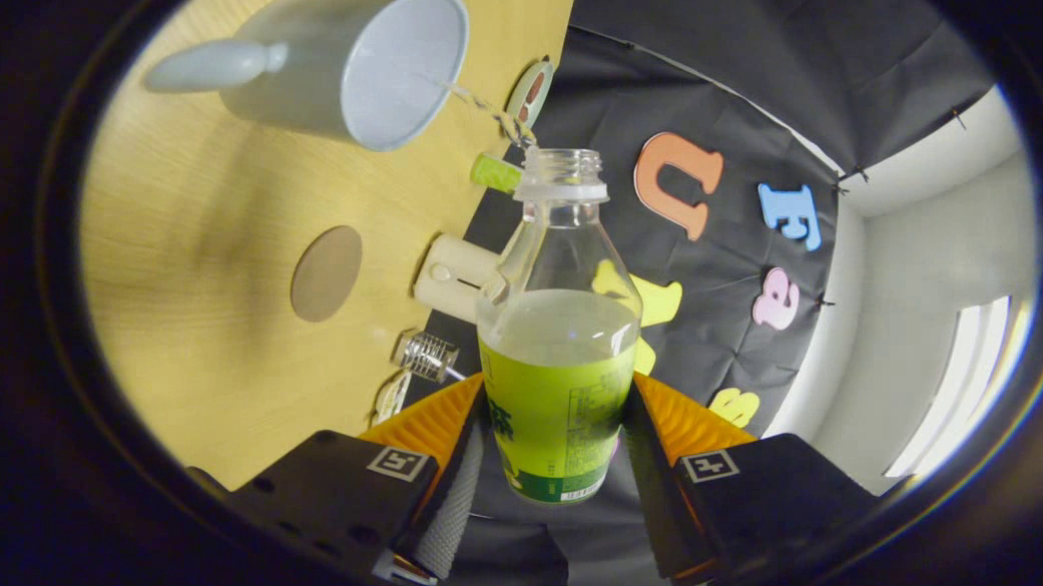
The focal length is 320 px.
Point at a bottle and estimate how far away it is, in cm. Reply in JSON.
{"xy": [559, 302], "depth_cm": 9.9}
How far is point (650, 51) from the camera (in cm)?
87.1
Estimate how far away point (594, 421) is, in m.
0.103
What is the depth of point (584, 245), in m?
0.104
